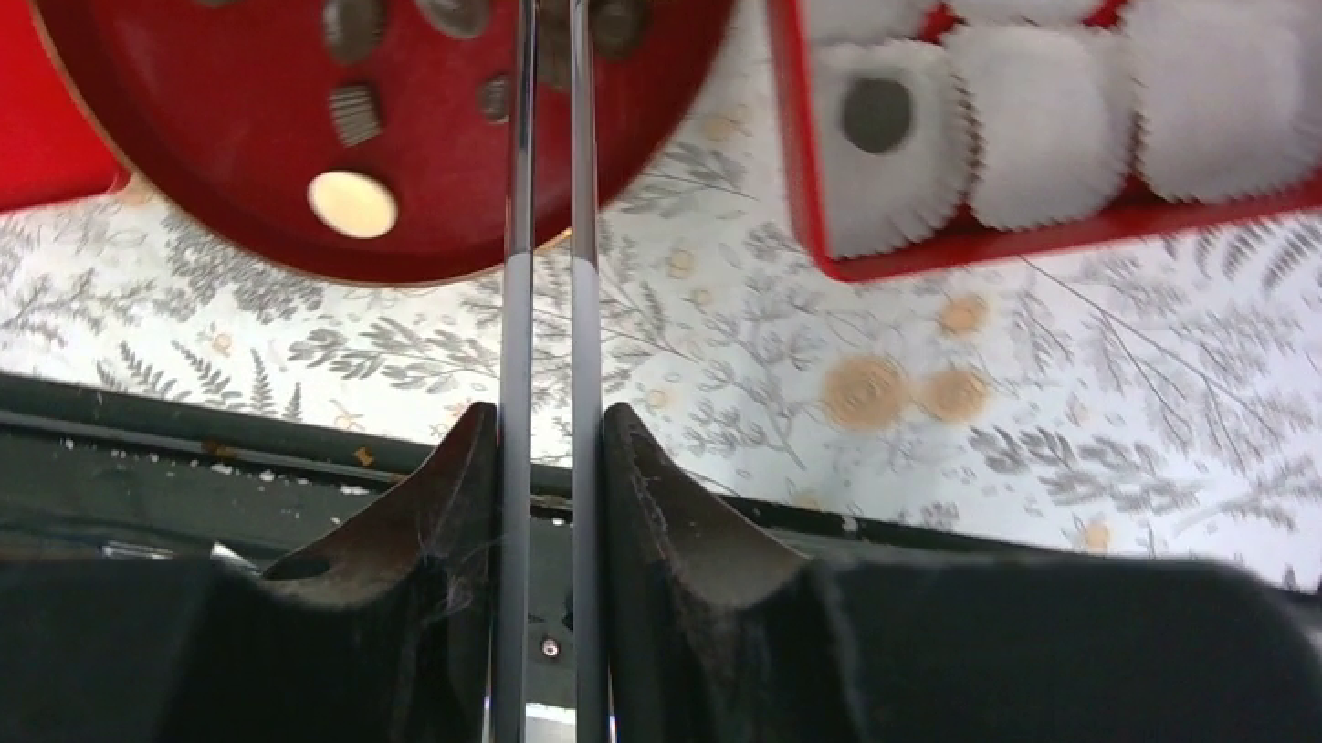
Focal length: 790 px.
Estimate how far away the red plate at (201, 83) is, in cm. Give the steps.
Physical span ≈ 18.4 cm
Edge pixels: (68, 79), (486, 79)
Span in pixels = 486 - 68 = 418 px
Distance from the camera = focal length × physical span / span in pixels = 790 × 18.4 / 418 = 34.8 cm
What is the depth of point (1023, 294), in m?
0.350
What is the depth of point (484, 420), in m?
0.129
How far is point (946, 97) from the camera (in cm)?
31.0
